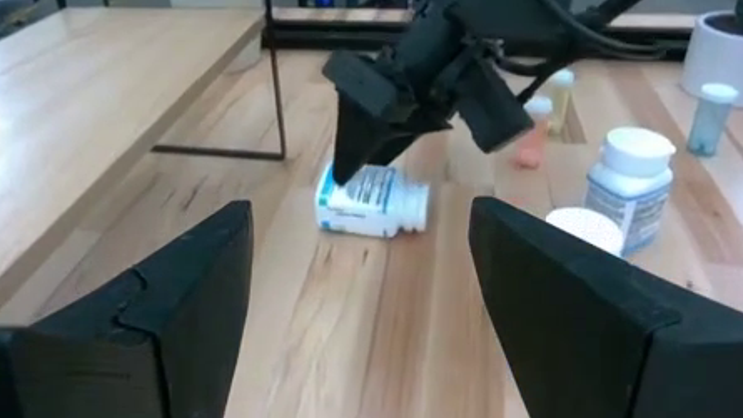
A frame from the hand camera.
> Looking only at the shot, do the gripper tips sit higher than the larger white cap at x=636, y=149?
no
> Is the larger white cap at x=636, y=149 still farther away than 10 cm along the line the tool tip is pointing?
yes
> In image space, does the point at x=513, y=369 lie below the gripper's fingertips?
yes
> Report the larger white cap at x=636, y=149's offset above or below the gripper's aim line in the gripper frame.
7.7 cm down
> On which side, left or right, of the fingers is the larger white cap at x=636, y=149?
right
